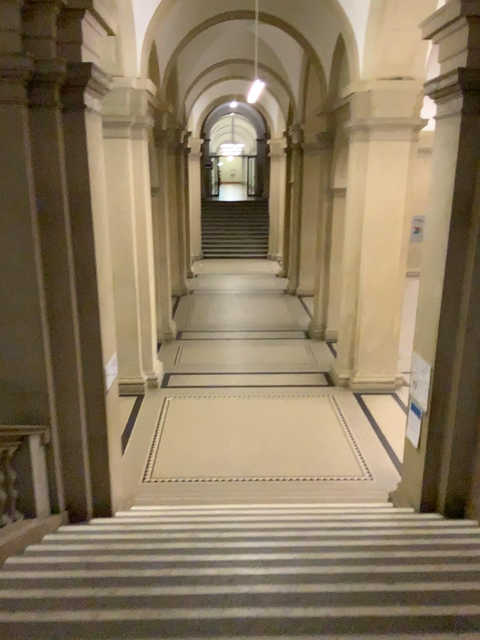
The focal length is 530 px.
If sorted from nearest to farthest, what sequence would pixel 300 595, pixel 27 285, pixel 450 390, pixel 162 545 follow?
pixel 300 595, pixel 162 545, pixel 27 285, pixel 450 390

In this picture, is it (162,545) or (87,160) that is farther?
(87,160)

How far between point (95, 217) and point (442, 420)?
3.49m

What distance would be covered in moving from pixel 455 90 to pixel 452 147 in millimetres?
436

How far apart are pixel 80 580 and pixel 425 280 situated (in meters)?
3.57

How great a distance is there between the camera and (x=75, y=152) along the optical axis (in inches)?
159

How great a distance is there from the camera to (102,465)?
15.7 feet

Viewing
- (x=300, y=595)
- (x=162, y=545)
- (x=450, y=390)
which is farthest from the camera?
(x=450, y=390)

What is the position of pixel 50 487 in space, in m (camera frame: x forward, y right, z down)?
(4.35, -1.56, 1.44)

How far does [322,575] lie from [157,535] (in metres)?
1.39

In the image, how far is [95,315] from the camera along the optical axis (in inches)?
176

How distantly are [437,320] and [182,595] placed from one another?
3.11m

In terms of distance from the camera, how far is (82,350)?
178 inches

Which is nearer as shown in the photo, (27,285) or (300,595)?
(300,595)

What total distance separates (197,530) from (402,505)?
2.02 m

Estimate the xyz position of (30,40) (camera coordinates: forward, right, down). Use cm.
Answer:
(371, -147, -192)

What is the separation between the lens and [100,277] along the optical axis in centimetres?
445

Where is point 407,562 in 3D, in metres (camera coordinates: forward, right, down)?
(3.04, 0.97, 1.44)

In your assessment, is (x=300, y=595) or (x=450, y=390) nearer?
(x=300, y=595)

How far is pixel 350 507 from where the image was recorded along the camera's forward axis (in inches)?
185

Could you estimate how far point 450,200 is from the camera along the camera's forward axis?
436 centimetres

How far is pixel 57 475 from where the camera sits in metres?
4.41

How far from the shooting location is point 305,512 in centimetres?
451
